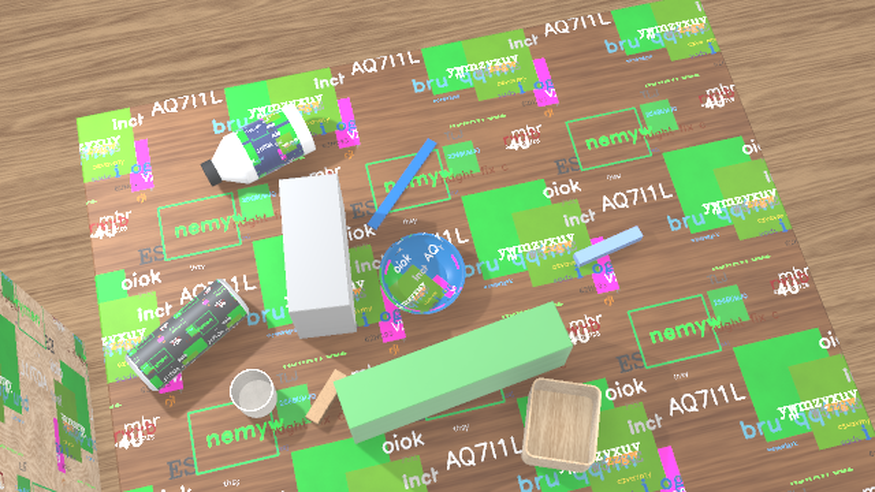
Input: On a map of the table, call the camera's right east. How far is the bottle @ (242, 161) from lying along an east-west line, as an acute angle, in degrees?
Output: 31 degrees
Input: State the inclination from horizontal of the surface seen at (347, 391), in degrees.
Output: 0 degrees
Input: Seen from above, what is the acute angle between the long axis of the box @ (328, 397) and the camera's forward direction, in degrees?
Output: 29 degrees
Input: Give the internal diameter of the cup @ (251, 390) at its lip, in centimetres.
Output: 4.3 cm
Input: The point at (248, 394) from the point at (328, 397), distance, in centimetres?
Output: 9.0 cm
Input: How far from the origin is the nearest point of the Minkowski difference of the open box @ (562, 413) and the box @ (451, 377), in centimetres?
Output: 1.3 cm
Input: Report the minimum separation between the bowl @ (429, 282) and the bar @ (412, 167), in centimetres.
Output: 3.9 cm
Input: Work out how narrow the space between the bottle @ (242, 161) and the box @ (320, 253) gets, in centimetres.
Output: 4.9 cm
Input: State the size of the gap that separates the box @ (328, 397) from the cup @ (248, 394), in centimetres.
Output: 3.7 cm
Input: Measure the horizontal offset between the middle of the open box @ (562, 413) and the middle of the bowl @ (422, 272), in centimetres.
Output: 22.8 cm
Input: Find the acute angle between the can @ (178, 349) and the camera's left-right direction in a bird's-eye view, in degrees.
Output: 44 degrees
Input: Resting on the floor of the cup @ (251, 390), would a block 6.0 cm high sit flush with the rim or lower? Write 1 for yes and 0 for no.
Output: 0
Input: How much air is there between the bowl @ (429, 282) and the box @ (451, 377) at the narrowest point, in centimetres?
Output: 4.9 cm
